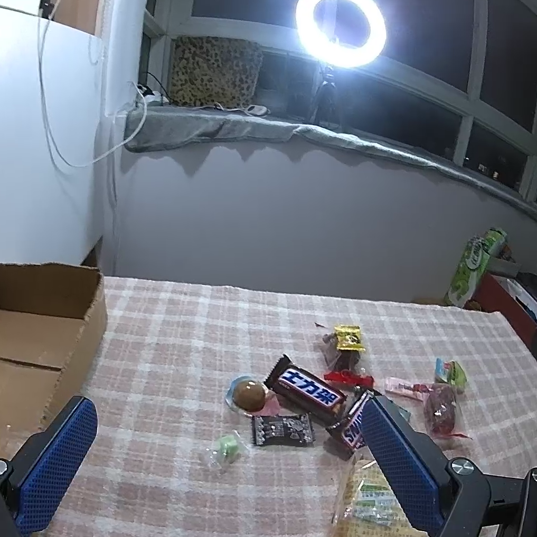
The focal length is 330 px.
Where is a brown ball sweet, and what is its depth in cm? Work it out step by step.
Position in the image: (248, 394)
Edge pixels: (232, 396), (265, 396)
Apparent span = 265 - 232 = 33 px
Actual span ≈ 2.8 cm
Distance from the camera = focal length × actual span / apparent span = 330 × 2.8 / 33 = 28.0 cm
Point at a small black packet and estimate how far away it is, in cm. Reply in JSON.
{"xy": [295, 432], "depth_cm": 24.8}
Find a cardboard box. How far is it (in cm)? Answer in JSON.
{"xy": [11, 344], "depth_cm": 28.1}
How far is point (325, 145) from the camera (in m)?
0.688
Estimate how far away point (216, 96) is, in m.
1.151
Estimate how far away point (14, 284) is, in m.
0.309
